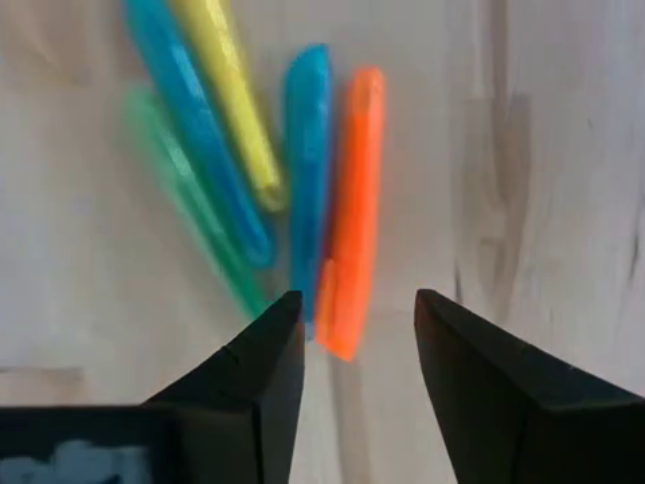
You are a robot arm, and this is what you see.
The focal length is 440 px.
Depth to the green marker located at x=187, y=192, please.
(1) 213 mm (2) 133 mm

2

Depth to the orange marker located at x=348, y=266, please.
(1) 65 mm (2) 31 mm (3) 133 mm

3

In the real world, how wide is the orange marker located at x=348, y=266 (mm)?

13 mm.

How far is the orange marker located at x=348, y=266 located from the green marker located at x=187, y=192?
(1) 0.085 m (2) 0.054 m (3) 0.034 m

2

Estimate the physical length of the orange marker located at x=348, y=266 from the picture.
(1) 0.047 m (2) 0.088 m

2

